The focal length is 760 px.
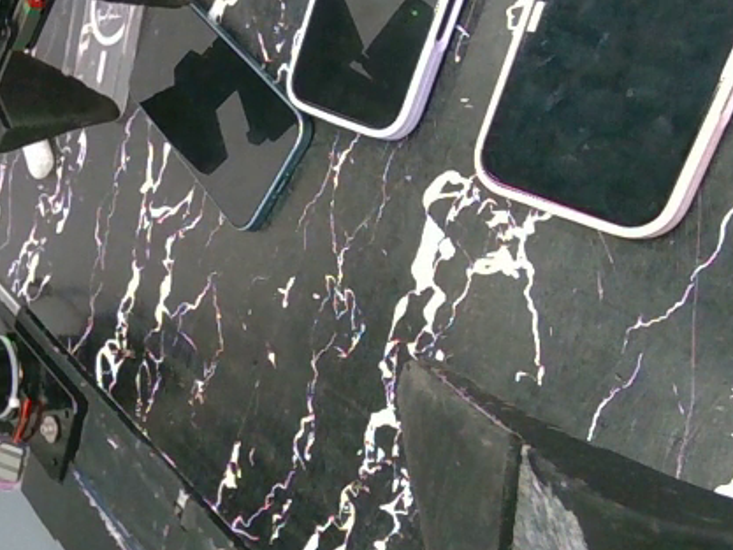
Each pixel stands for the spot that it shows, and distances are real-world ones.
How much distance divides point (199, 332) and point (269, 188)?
0.10 m

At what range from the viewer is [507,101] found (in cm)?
29.1

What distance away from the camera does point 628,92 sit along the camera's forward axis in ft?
0.87

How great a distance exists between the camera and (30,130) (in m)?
0.40

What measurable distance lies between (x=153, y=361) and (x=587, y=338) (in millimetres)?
262

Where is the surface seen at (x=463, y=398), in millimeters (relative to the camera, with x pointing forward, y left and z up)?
(117, -14, -18)

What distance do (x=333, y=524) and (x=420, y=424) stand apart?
23.6 cm

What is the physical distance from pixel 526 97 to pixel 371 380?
0.13 metres

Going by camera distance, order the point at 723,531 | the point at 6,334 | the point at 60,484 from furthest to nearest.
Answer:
1. the point at 6,334
2. the point at 60,484
3. the point at 723,531

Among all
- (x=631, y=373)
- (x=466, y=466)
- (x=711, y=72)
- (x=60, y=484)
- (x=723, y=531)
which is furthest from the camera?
(x=60, y=484)

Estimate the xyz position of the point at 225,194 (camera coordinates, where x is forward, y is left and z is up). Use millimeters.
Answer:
(395, 74, 42)

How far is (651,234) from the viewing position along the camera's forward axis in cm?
26.1

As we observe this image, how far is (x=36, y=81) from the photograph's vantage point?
16.18 inches

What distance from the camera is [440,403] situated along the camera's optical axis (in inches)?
4.98

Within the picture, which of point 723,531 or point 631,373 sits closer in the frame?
point 723,531

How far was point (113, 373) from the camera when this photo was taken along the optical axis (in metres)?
0.47

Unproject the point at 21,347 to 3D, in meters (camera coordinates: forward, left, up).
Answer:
(0.544, 0.261, -0.055)

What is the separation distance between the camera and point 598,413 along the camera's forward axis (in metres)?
0.28

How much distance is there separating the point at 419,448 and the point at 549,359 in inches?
6.45

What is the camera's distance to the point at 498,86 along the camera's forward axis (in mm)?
294

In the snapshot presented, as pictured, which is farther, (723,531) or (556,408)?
(556,408)

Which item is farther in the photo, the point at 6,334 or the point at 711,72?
the point at 6,334

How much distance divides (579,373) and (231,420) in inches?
7.45
